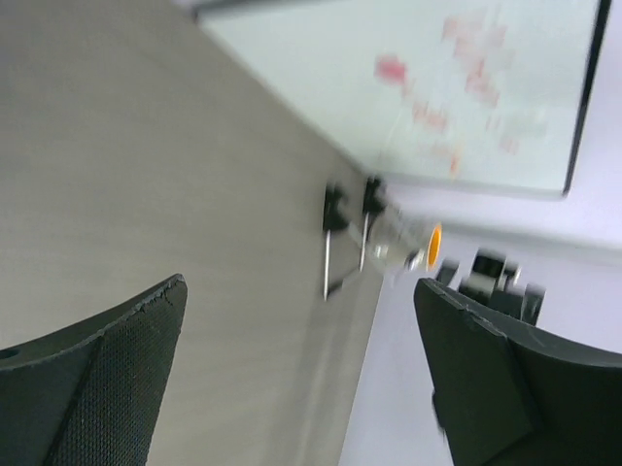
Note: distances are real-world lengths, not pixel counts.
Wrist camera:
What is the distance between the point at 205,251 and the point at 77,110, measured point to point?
Approx. 16.6 cm
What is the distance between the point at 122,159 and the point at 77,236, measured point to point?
Approx. 6.4 cm
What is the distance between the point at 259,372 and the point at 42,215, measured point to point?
Approx. 33.3 cm
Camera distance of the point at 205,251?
Approx. 37.2 cm
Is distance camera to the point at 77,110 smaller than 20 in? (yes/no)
Yes
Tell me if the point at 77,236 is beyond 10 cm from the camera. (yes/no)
Yes
